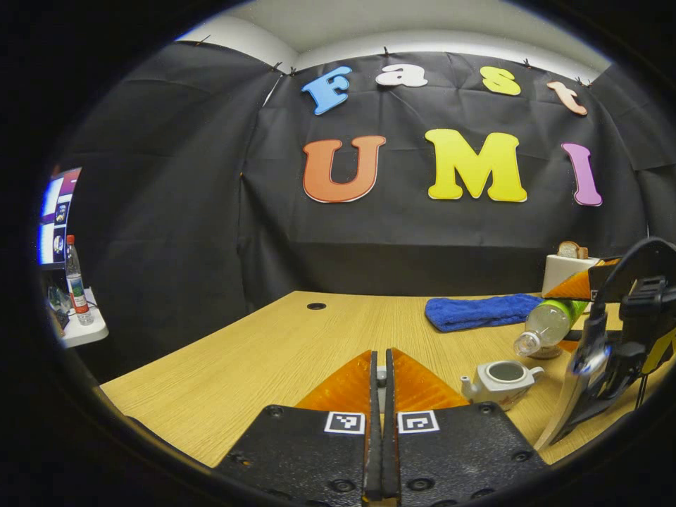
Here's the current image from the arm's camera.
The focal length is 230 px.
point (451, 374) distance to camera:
23.3 centimetres.
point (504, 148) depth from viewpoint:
52.7 centimetres.
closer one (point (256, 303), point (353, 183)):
Point (353, 183).
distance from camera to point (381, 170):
69.1 centimetres.
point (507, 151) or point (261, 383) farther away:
Point (507, 151).
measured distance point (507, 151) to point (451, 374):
77.3 centimetres.
